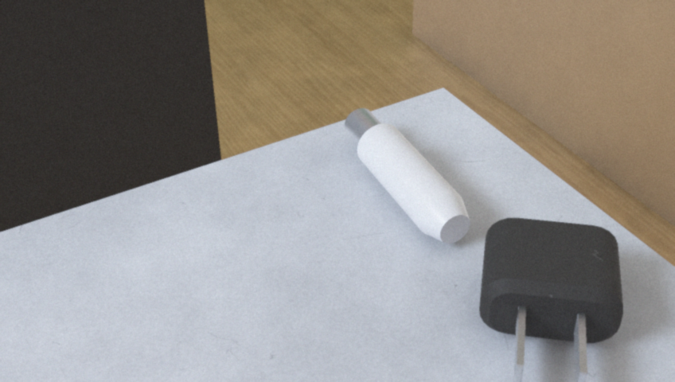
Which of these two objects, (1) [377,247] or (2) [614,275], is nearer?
(2) [614,275]

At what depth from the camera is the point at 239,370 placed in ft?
0.690

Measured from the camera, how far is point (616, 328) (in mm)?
210

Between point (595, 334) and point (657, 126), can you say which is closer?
point (595, 334)

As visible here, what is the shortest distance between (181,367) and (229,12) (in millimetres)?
1750

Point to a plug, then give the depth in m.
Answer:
(408,177), 0.246 m

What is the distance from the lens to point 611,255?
0.705ft

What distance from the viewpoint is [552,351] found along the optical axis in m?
0.213

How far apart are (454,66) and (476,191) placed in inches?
58.61

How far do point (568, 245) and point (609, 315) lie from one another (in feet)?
0.062

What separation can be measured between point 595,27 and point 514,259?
1221mm

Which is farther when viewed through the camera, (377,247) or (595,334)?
(377,247)

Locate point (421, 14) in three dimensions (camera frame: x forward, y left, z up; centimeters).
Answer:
(176.4, -15.6, 32.8)

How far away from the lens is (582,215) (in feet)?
0.827

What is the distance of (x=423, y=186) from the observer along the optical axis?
0.242 meters

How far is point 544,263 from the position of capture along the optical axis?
0.693ft

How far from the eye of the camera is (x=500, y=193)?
0.260m

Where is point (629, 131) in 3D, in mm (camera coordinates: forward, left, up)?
(1368, -420, 85)
